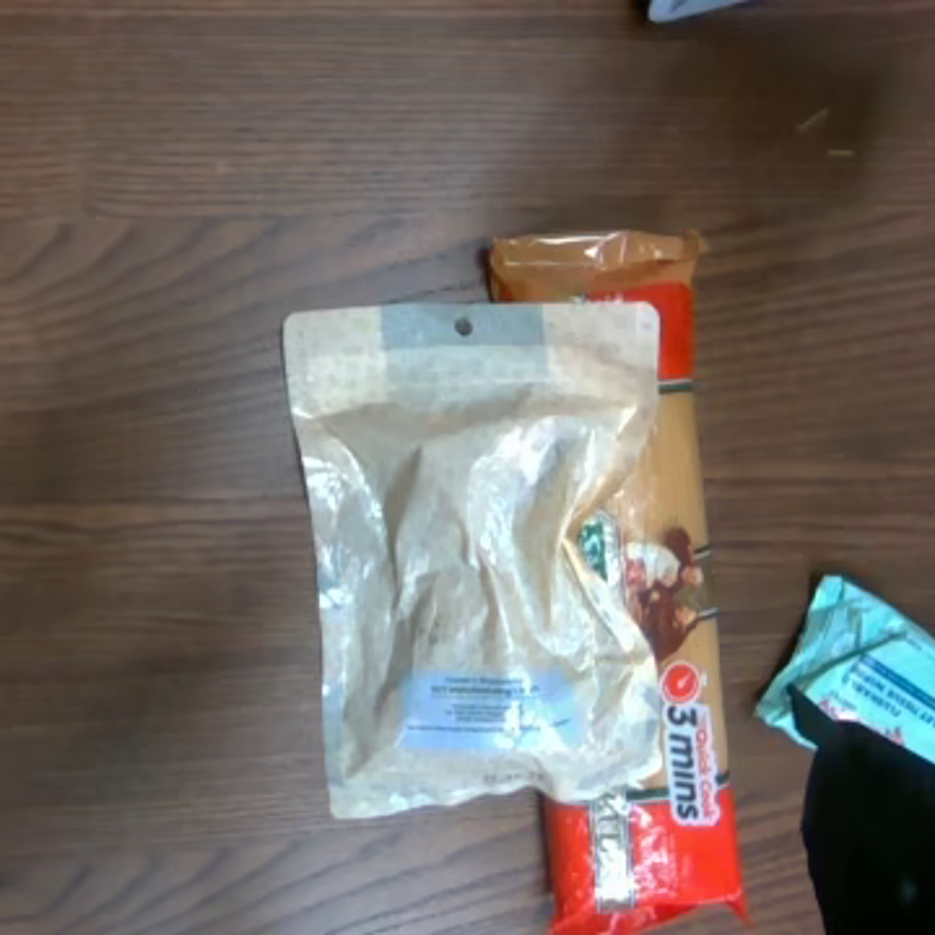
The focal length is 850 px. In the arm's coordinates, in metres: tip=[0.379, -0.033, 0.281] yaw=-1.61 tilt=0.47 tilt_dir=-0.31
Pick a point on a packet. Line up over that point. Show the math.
Packet: pixel (879, 673)
Going straight down, the gripper lands at: (262, 539)
Offset right in the picture ≈ 0.291 m
Offset up in the picture ≈ -0.064 m
Picture right, in the arm's axes = (cos(yaw), sin(yaw)) = (cos(-1.61), sin(-1.61)) = (-0.039, -0.999)
Picture up, in the arm's axes = (-sin(yaw), cos(yaw)) = (0.999, -0.039)
Move = offset right × picture right + offset up × picture up = 0.291 × (-0.039, -0.999) + (-0.064) × (0.999, -0.039) = (-0.075, -0.288) m
Goal = tip + move = (0.379, -0.033) + (-0.075, -0.288) = (0.304, -0.321) m
Length of the move = √((-0.075)² + (-0.288)²) = 0.298 m
Lined up already (within 0.02 m)? 0.298 ≥ 0.02, so no
